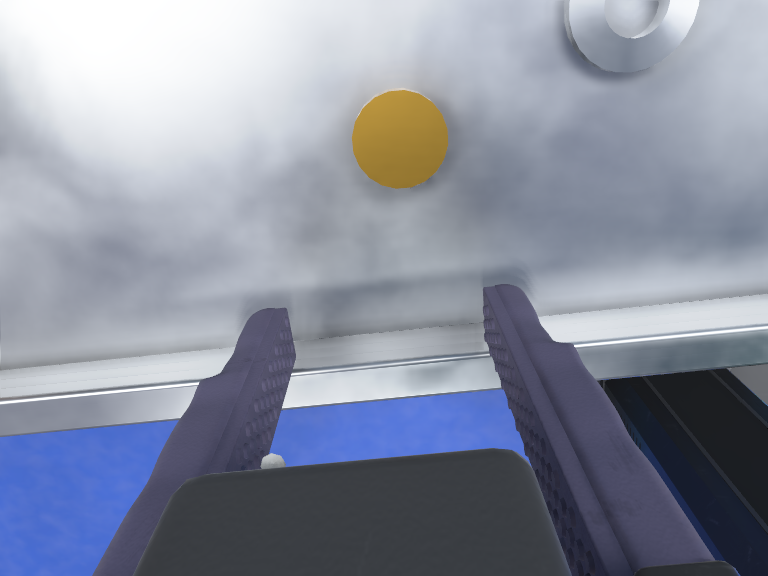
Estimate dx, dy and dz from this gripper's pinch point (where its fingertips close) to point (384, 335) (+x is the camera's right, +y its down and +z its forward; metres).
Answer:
(-0.001, 0.006, 0.030)

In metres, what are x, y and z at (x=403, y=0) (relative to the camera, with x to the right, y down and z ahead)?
(0.006, -0.082, 0.164)

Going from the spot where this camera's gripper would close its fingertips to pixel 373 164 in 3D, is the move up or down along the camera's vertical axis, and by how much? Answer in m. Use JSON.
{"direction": "up", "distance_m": 0.047}

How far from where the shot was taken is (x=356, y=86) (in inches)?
6.78

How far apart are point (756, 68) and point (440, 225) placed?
0.341 feet

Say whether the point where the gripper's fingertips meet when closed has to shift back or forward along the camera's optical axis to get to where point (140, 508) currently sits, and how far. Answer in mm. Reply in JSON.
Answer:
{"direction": "back", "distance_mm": 75}

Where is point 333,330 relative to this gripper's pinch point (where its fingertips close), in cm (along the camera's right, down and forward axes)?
(-1.9, 0.5, 3.4)

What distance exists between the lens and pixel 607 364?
18.2 cm

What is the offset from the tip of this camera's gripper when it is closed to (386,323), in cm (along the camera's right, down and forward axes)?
(0.0, 0.2, 3.3)

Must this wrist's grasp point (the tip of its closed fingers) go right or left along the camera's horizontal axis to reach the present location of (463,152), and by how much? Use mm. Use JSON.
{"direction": "right", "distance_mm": 24}

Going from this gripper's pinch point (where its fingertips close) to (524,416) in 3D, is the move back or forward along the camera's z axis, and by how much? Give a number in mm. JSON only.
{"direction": "back", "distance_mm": 53}

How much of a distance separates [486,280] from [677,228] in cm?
6.4

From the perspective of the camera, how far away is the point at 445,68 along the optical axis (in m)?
0.17

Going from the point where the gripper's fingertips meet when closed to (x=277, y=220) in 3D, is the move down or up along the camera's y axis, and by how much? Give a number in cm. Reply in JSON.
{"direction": "up", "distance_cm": 3.2}

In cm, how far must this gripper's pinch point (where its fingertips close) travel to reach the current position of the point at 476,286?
4.3

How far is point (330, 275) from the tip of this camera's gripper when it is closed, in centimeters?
3.6

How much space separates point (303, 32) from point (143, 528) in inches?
5.38

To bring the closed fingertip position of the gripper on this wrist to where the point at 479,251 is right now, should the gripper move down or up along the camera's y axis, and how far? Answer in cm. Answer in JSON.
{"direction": "up", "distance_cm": 2.2}

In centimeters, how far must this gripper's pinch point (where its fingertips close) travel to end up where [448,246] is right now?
3.9

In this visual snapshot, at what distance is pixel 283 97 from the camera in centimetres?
17.3
